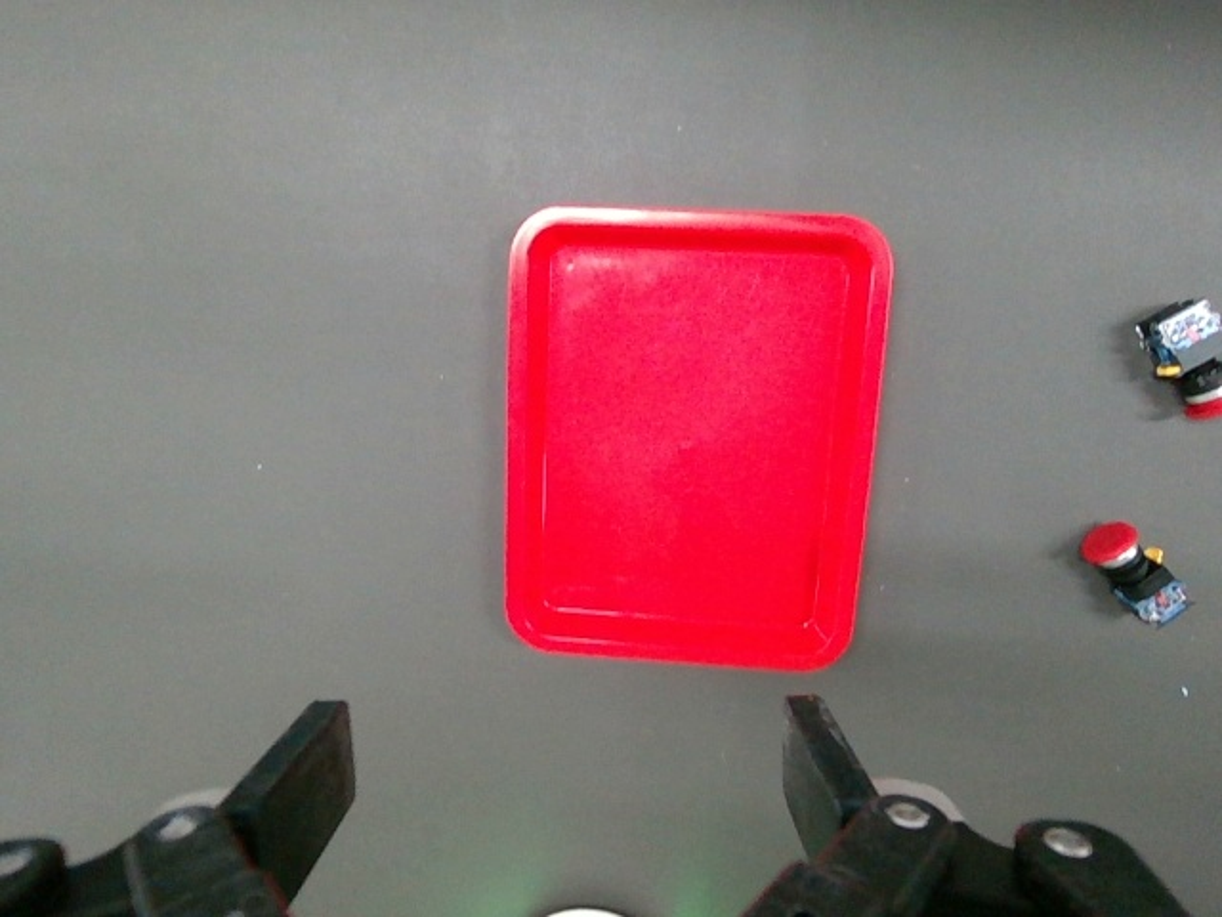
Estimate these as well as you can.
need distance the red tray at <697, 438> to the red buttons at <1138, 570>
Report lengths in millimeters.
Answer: 325 mm.
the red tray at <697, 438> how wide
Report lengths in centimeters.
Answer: 26.8 cm.
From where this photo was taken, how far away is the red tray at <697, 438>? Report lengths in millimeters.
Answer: 559 mm.
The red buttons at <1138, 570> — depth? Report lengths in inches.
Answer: 20.4 in.
